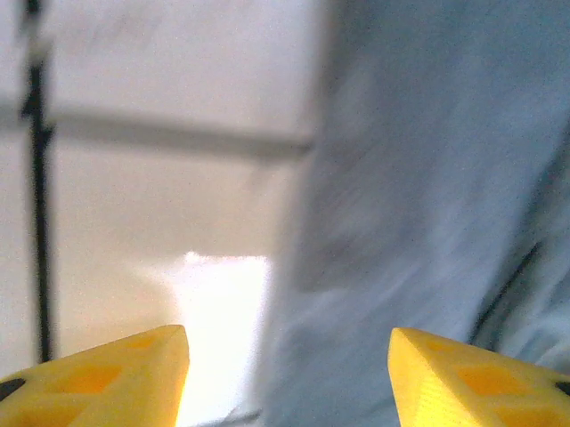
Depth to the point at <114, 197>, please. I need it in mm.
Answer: The distance from the camera to the point at <114, 197> is 81mm.
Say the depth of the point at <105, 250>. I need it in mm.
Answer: The estimated depth of the point at <105, 250> from the camera is 84mm.
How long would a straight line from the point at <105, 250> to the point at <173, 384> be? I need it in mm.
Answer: Between the point at <105, 250> and the point at <173, 384>, the distance is 36mm.
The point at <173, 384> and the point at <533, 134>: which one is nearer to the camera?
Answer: Between the point at <173, 384> and the point at <533, 134>, the one more in the foreground is the point at <173, 384>.
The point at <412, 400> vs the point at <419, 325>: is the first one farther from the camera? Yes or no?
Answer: no
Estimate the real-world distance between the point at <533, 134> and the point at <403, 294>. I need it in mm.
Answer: The actual distance between the point at <533, 134> and the point at <403, 294> is close to 80mm.
